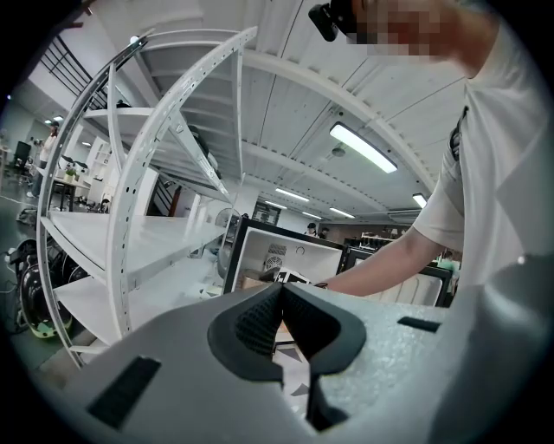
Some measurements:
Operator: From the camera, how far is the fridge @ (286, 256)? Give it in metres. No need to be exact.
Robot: Somewhere near 0.63 m.
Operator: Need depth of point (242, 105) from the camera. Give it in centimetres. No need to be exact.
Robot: I'd estimate 160 cm.
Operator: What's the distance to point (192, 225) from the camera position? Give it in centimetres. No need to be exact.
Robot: Roughly 126 cm from the viewpoint.
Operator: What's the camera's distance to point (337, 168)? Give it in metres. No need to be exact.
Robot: It's roughly 2.69 m from the lens.
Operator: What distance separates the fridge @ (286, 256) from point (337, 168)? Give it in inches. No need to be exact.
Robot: Close to 109 in.
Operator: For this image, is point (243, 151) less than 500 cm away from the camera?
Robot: yes
